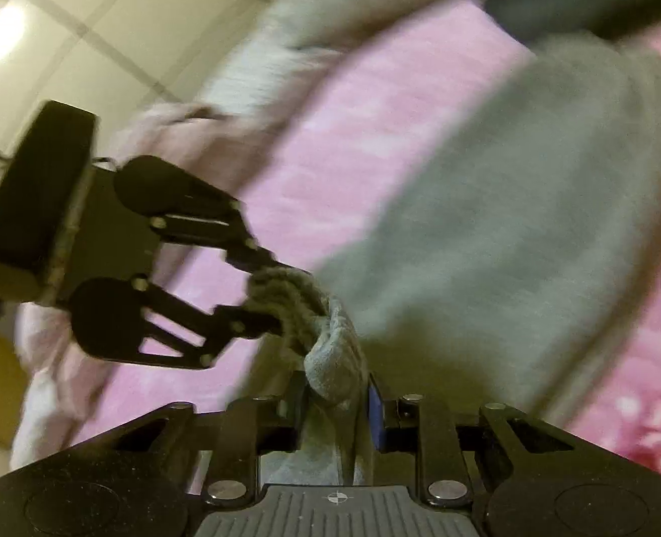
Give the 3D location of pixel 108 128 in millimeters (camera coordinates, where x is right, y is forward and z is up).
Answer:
(-1095, 1539, 717)

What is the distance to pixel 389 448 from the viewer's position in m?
0.090

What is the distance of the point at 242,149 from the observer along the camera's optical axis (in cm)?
65.2

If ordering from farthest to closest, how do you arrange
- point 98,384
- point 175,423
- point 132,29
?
1. point 132,29
2. point 98,384
3. point 175,423

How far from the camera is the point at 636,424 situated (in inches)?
5.44

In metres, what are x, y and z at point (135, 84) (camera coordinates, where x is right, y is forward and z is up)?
(-0.939, 1.488, 0.911)

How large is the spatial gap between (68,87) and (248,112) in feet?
4.842

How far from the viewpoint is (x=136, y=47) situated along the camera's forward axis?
1393 mm

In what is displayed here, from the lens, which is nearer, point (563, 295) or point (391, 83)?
point (563, 295)

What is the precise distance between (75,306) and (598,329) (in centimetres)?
28.6

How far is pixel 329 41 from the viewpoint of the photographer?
2.109 ft

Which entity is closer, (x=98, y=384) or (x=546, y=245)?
(x=546, y=245)

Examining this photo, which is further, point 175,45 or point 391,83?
point 175,45

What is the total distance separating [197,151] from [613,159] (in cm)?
60.2

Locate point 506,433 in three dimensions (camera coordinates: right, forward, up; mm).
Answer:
(39, 71, -36)

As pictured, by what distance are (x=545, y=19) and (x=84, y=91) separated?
6.262ft

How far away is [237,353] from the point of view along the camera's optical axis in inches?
16.72

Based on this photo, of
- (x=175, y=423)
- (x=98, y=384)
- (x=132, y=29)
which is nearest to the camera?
(x=175, y=423)

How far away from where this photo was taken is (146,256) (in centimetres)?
18.0

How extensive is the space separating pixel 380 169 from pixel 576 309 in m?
0.274

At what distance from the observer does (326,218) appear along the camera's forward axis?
438 millimetres

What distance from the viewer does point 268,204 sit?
0.568 meters

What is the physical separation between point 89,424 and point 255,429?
0.865 m
